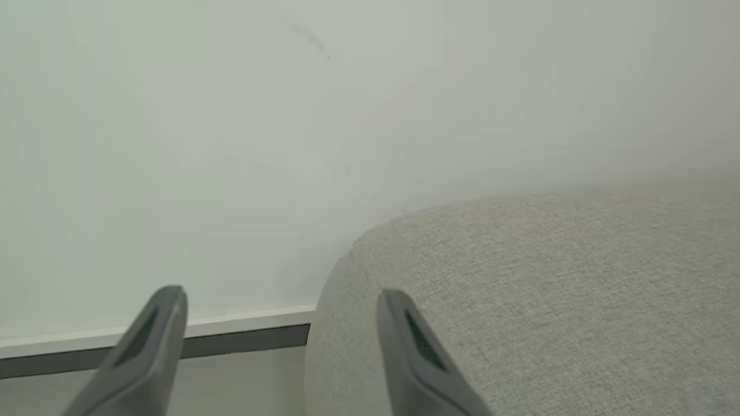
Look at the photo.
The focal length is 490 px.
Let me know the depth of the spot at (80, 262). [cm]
56.0 centimeters
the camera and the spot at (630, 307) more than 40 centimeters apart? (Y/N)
N
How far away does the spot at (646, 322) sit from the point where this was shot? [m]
0.238 meters
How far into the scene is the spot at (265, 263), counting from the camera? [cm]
62.8 centimeters
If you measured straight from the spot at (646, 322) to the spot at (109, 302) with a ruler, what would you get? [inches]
23.5 inches
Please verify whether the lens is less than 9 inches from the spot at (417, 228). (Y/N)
N
